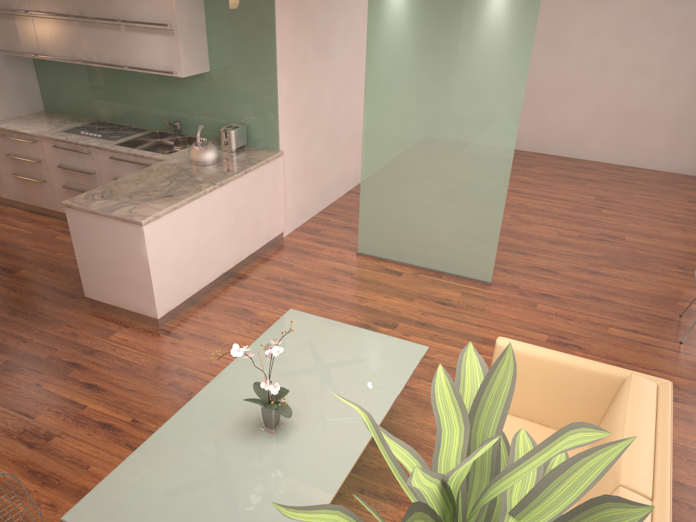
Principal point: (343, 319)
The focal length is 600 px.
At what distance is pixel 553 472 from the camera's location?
91cm

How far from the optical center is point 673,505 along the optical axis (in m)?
3.28

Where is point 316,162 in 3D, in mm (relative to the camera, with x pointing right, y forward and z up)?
(-288, 6373, 1670)

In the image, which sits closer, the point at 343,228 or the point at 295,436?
the point at 295,436

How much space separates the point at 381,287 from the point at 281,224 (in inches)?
52.7

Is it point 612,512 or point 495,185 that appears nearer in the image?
point 612,512

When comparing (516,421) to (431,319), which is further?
(431,319)

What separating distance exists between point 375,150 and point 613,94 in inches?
188

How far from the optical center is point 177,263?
182 inches

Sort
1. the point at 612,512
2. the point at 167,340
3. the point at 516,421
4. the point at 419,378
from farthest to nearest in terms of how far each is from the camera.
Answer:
the point at 167,340 → the point at 419,378 → the point at 516,421 → the point at 612,512

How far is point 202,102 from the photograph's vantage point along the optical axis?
5.74m

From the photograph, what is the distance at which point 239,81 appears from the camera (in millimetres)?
5461

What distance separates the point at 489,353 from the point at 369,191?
75.8 inches

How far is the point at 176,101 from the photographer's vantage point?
586 cm

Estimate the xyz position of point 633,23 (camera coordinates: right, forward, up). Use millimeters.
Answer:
(3723, 7709, 3801)

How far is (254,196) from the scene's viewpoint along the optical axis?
17.6ft

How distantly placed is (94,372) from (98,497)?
5.97 ft

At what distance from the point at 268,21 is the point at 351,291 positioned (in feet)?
7.85

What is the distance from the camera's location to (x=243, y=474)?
2639 millimetres

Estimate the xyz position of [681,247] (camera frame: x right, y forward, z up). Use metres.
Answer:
(3.48, 6.18, 0.74)

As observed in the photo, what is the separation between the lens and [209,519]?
243 cm

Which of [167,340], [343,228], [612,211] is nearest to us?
[167,340]

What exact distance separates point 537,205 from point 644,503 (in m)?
5.40
